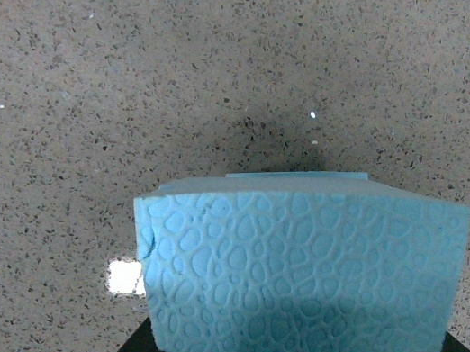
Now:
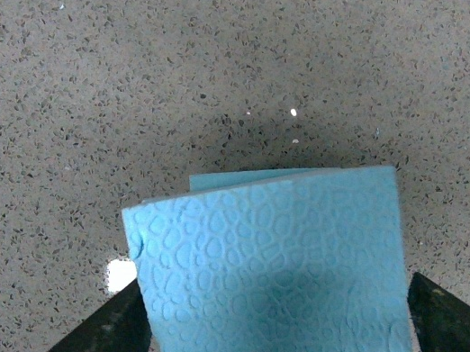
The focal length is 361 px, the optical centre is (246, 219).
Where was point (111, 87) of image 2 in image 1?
[138, 92]
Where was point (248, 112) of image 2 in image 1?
[270, 115]
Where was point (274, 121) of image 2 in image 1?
[294, 123]
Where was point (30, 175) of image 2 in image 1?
[61, 177]
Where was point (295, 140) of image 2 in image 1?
[314, 142]
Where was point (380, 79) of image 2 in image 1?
[395, 82]
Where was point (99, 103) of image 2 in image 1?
[127, 108]
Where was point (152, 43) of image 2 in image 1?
[178, 50]
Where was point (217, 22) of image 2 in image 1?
[239, 29]
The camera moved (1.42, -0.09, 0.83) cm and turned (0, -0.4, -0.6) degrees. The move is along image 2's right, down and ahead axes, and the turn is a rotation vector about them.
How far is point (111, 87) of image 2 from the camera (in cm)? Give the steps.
Match in image 1: (138, 92)
Lens distortion: small
Corrected for the turn = (138, 92) rotated by (0, 0.4, 0.6) degrees = (142, 91)
Disparity in x = 142 - 111 = 31 px
Pixels from centre = 142 - 246 = -104 px
Depth = (focal length * move right - pixels from centre * move ahead) / disparity = (361 * 1.42 - (-104) * 0.83) / 31 = (512.62 - (-86.32)) / 31 = 598.94 / 31 = 19.3 cm
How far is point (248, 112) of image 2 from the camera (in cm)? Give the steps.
Match in image 1: (270, 115)
Lens distortion: small
Corrected for the turn = (270, 115) rotated by (0, 0.4, 0.6) degrees = (274, 115)
Disparity in x = 274 - 248 = 26 px
Pixels from centre = 274 - 246 = 28 px
Depth = (focal length * move right - pixels from centre * move ahead) / disparity = (361 * 1.42 - 28 * 0.83) / 26 = (512.62 - 23.24) / 26 = 489.38 / 26 = 18.8 cm
